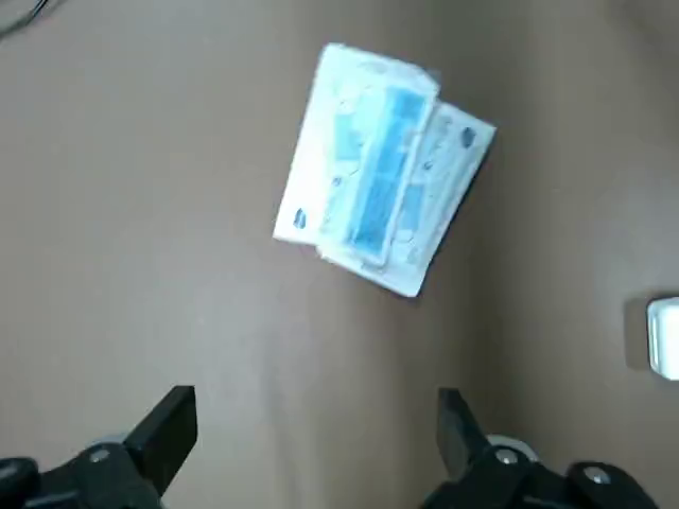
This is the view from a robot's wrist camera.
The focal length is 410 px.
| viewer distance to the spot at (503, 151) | 54.2 cm |
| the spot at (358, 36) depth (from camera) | 51.1 cm |
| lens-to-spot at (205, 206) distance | 52.1 cm |
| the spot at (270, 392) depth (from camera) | 55.5 cm |
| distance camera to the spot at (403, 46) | 51.7 cm |
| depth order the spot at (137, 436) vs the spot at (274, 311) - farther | the spot at (274, 311) |
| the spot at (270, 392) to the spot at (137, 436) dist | 47.0 cm |
